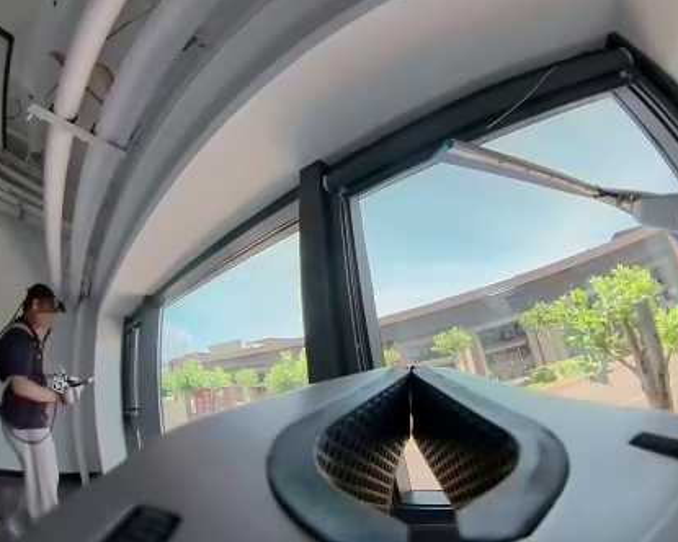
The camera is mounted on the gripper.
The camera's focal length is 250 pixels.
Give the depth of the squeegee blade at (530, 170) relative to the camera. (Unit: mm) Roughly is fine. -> 129 mm
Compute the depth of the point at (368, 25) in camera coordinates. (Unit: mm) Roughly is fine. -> 329 mm
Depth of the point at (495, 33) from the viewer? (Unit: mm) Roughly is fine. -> 300 mm
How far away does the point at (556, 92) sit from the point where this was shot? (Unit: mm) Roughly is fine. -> 304 mm
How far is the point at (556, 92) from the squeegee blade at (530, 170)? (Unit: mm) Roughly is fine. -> 467 mm
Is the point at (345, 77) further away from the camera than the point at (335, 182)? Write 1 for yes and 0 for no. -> 0
